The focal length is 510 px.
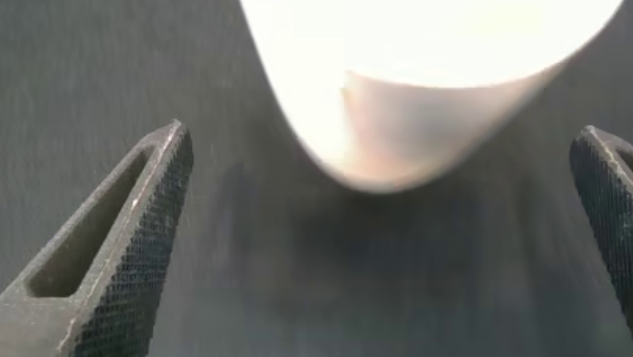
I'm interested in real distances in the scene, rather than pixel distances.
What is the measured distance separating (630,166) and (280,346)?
0.371 ft

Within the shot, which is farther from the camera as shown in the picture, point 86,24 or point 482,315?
point 86,24

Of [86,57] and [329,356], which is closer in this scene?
[329,356]

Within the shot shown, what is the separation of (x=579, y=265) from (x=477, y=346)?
1.82 inches

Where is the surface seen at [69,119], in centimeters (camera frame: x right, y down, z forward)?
(-9.3, -2.2, 19.2)

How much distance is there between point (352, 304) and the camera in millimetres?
168

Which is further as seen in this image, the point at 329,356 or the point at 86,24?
the point at 86,24

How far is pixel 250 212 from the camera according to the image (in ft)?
0.587

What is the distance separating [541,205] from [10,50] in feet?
0.699

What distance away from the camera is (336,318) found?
0.166 metres

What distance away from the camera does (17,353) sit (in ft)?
0.230

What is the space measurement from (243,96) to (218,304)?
0.078 metres

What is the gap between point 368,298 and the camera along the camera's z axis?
16.8cm

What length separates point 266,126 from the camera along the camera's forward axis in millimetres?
190

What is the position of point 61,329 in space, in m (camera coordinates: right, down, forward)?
(-0.036, 0.022, 0.074)

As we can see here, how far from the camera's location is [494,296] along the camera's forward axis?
0.550ft

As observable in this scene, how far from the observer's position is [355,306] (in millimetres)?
167

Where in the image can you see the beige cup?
(422,28)
